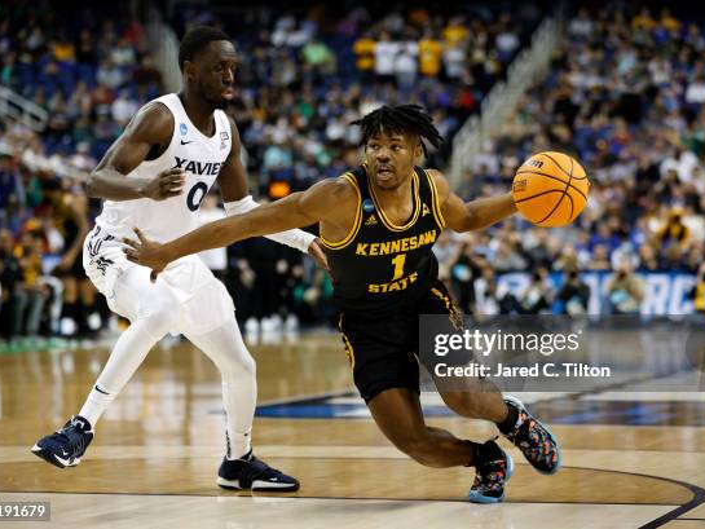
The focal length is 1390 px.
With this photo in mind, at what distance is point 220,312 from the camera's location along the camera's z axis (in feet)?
22.4

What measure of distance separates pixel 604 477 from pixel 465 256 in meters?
12.5

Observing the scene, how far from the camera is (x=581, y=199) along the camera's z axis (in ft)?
21.6

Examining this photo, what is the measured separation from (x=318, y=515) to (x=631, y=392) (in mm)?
6257

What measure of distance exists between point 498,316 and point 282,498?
1193 cm

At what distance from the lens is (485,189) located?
22.3 m

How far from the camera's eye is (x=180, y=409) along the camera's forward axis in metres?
10.7

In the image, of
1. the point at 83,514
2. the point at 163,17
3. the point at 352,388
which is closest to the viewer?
the point at 83,514

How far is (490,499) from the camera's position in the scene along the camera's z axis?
6244mm

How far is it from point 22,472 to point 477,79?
2031 cm

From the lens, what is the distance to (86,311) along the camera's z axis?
1874 cm

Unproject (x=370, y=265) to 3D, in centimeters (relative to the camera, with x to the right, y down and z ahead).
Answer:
(8, 1, 629)

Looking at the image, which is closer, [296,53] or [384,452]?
[384,452]

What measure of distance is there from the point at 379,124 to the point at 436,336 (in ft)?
3.32

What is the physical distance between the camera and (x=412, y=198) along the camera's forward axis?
636 cm

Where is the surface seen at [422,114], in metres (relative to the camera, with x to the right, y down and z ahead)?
(0.32, -0.69, 6.38)

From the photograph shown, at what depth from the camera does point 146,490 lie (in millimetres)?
6684

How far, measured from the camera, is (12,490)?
6.66 meters

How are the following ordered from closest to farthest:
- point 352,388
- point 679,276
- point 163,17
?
point 352,388 < point 679,276 < point 163,17

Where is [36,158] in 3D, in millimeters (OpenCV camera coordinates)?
(-4983, -1675, 21906)

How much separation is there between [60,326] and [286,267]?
13.3 ft

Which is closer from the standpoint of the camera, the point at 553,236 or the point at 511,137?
the point at 553,236
